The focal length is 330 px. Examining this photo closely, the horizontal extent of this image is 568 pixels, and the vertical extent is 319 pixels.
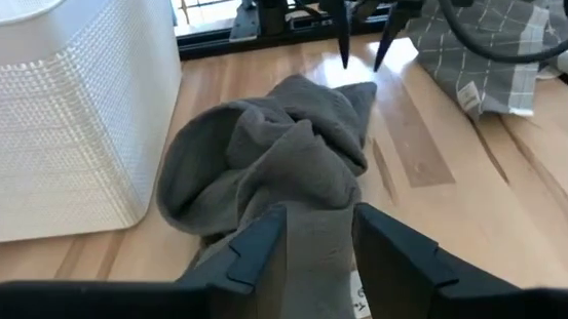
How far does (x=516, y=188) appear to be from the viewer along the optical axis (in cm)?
32.9

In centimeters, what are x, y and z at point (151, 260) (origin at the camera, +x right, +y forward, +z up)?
(-12.7, 31.5, -9.6)

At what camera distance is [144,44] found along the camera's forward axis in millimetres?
370

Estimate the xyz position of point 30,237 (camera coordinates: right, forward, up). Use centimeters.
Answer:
(-26.0, 33.4, -8.0)

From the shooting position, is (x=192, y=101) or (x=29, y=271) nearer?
(x=29, y=271)

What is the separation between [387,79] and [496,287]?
48.7 centimetres

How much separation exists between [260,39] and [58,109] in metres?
0.45

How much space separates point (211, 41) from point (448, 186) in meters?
0.52

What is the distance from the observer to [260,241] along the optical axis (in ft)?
0.25

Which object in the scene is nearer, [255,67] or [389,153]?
[389,153]

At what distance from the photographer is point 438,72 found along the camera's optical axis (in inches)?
19.24

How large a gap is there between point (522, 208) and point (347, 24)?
24.7 cm

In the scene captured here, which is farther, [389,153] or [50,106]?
[389,153]

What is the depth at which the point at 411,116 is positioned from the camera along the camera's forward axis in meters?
0.44

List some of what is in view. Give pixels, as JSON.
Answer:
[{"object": "towel", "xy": [289, 159]}]

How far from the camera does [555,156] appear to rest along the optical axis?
0.36 meters

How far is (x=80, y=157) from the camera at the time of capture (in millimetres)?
265

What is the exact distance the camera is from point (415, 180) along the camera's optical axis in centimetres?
35.0
